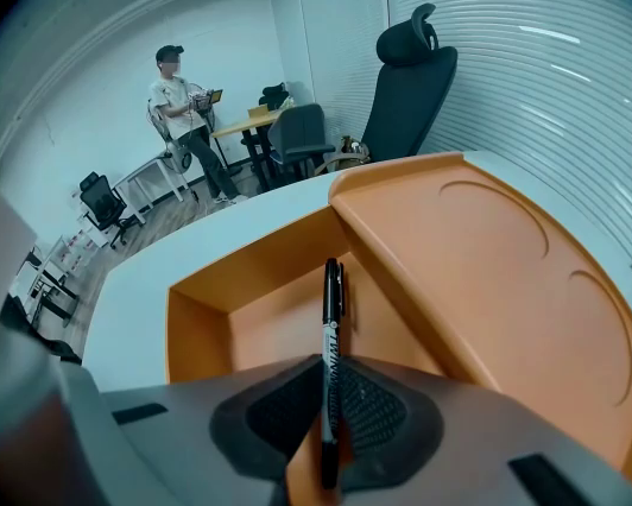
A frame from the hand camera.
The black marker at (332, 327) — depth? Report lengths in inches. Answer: Approximately 4.4in.
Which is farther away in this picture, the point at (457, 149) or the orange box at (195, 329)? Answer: Farther: the point at (457, 149)
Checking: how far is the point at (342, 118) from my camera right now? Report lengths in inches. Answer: Somewhere near 45.9in.
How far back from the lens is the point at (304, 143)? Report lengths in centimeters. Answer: That's 127.6cm.
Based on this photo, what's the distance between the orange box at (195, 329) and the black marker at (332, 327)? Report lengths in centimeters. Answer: It comes to 9.6cm.
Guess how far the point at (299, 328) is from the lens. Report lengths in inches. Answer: 5.1in.
